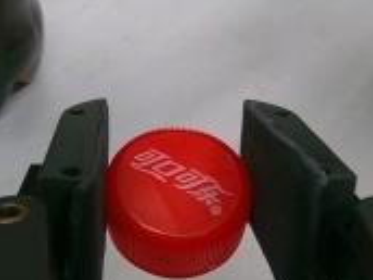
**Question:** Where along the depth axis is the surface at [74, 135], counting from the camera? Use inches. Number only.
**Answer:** 3.4

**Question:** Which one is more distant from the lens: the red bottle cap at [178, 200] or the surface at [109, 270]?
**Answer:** surface at [109, 270]

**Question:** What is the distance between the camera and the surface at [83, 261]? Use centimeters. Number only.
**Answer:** 7.5

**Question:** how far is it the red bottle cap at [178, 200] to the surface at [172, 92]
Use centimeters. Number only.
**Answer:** 11.2

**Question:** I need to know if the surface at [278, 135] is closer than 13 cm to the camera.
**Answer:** Yep.

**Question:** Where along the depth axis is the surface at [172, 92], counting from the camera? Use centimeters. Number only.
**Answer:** 19.5

